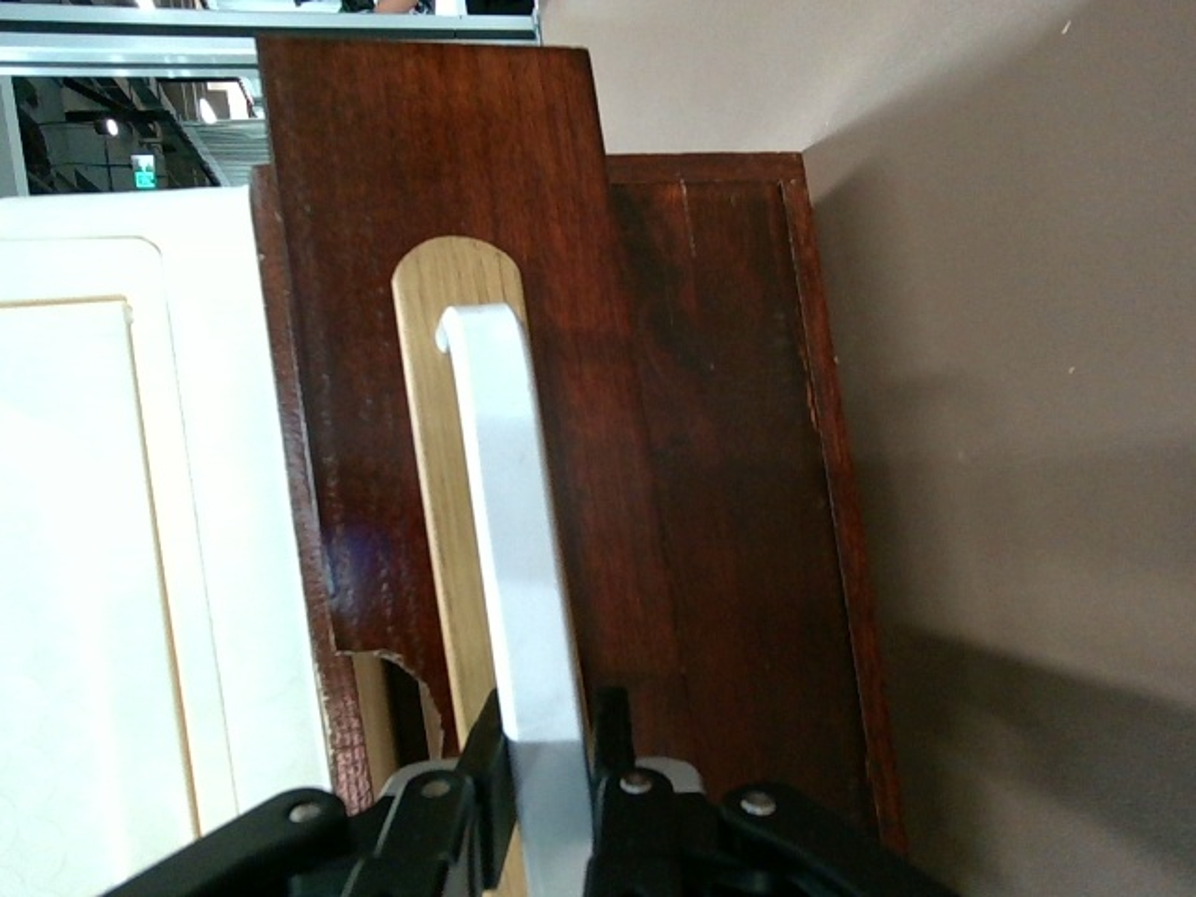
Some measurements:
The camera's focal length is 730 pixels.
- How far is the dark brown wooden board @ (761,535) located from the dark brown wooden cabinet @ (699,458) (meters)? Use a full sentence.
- The estimated distance from the dark brown wooden cabinet @ (699,458) to the dark brown wooden board @ (761,535) is 0.04 m.
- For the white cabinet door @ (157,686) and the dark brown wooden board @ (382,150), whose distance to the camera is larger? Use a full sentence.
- Measured from the camera, the farther of the white cabinet door @ (157,686) and the dark brown wooden board @ (382,150) is the white cabinet door.
